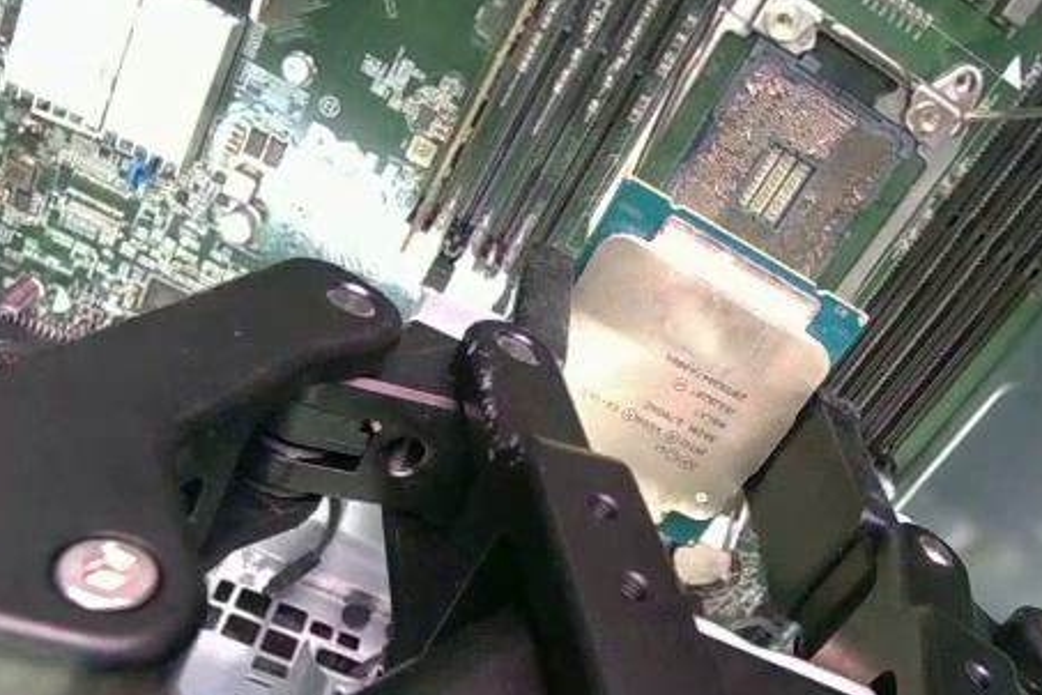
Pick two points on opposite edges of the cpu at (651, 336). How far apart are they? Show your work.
Physical span ≈ 4.2 cm
Opposite edges: (577, 279), (783, 437)
Span in the image = sqrt((783 - 577)^2 + (437 - 279)^2) = 260 px
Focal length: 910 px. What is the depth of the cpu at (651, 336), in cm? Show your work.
Depth = focal length * physical span / span in the image = 910 * 4.2 / 260 = 14.7 cm
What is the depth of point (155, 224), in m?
0.246
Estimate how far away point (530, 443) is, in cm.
9.2
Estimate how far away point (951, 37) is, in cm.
23.1
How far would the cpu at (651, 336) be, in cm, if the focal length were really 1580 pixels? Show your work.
Depth = focal length * physical span / span in the image = 1580 * 4.2 / 260 = 25.5 cm
